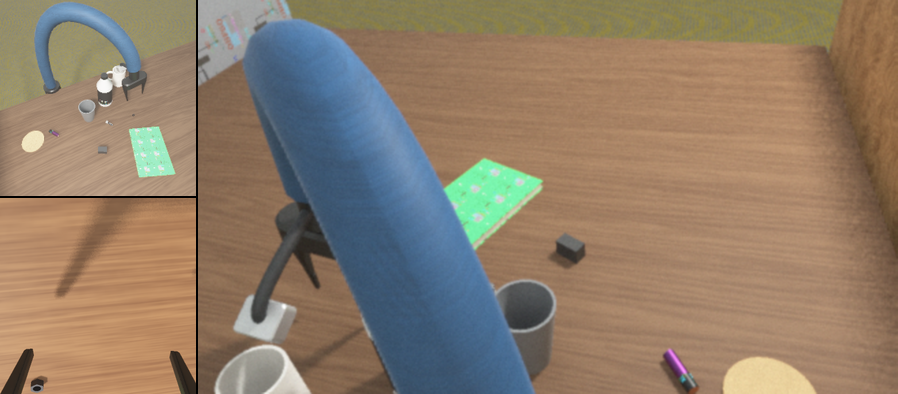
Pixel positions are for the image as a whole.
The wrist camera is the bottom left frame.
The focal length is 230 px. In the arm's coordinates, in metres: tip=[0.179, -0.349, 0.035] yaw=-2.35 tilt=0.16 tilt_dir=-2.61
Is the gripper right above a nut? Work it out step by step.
Nut: at (37, 385)
Where the gripper would land: (93, 312)
Gap right in the image ≈ -0.046 m
Gap up in the image ≈ -0.064 m
Image right, in the arm's axes = (cos(yaw), sin(yaw)) = (cos(-2.35), sin(-2.35)) = (-0.703, -0.711)
Image up, in the arm's axes = (-sin(yaw), cos(yaw)) = (0.711, -0.703)
Move = gap right · image right + gap up · image up = -0.046 · (-0.703, -0.711) + (-0.064) · (0.711, -0.703) = (-0.013, 0.078) m
New position = tip + move = (0.179, -0.349) + (-0.013, 0.078) = (0.166, -0.271) m
Length of the move = √((-0.013)² + 0.078²) = 0.079 m
Lined up (within 0.02 m)? 0.079 ≥ 0.02, so no
